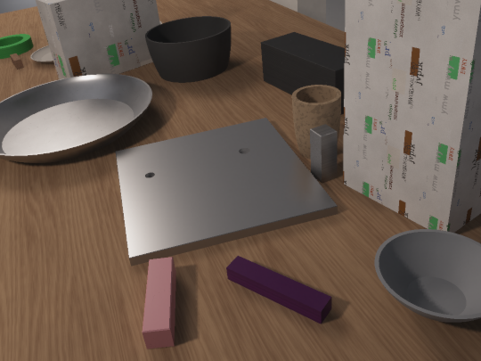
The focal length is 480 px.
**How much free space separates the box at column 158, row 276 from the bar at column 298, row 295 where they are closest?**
4.6 cm

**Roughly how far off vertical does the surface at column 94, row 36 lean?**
0 degrees

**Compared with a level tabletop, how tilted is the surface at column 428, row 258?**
49 degrees

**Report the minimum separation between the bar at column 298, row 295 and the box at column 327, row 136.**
14.9 cm

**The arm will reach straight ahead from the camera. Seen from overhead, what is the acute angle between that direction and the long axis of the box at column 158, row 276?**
2 degrees

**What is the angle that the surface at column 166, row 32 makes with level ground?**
85 degrees

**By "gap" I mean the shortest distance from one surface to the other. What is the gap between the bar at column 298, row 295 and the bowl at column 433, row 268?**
3.9 cm

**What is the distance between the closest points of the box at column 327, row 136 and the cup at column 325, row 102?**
1.5 cm

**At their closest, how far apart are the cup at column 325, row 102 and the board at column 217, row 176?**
0.9 cm

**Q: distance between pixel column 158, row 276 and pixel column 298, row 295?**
11.6 cm

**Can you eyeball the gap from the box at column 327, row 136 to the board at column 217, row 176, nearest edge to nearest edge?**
0.4 cm

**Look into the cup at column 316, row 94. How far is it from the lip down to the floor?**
6.8 cm

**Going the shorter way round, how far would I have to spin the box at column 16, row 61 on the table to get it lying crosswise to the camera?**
57 degrees

